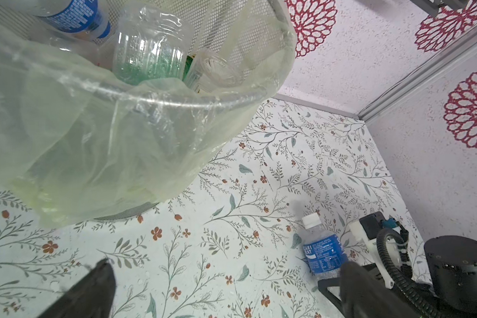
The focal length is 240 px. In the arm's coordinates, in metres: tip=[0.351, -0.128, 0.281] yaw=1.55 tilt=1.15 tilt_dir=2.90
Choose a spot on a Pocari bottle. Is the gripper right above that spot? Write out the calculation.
Pocari bottle: pixel (322, 248)
Spot straight below the gripper: (137, 308)
Error right in the picture ≈ 0.271 m
Error up in the picture ≈ 0.080 m
Picture right, in the arm's axes = (cos(yaw), sin(yaw)) = (cos(1.55), sin(1.55)) = (0.021, 1.000)
Picture up, in the arm's axes = (-sin(yaw), cos(yaw)) = (-1.000, 0.021)
Move = error right × picture right + error up × picture up = 0.271 × (0.021, 1.000) + 0.080 × (-1.000, 0.021) = (-0.074, 0.273) m
New position = tip + move = (0.351, -0.128) + (-0.074, 0.273) = (0.277, 0.145) m
Length of the move = √((-0.074)² + 0.273²) = 0.283 m
Lined up (within 0.02 m)? 0.283 ≥ 0.02, so no
